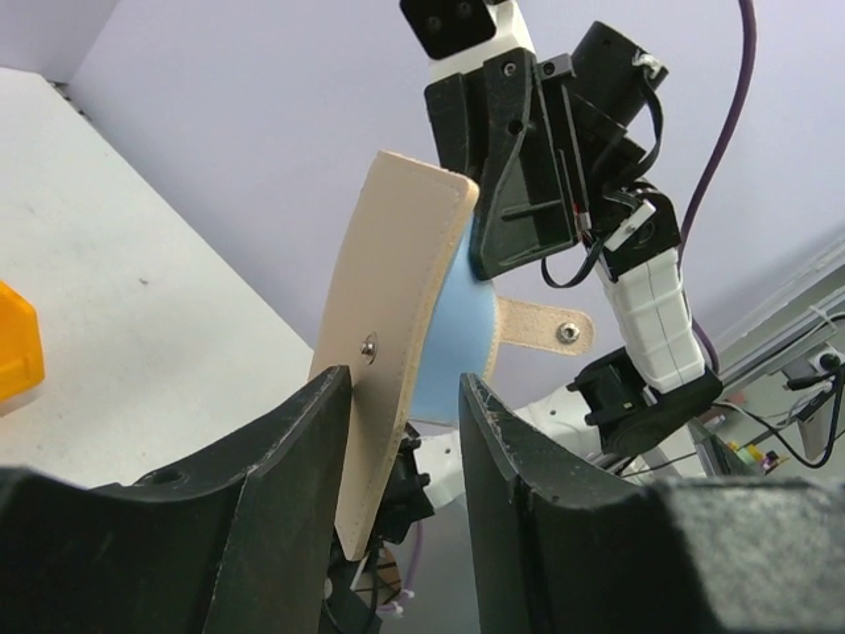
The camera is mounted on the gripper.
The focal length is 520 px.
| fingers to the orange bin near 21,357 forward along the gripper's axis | 16.1 centimetres |
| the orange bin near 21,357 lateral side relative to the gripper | left |
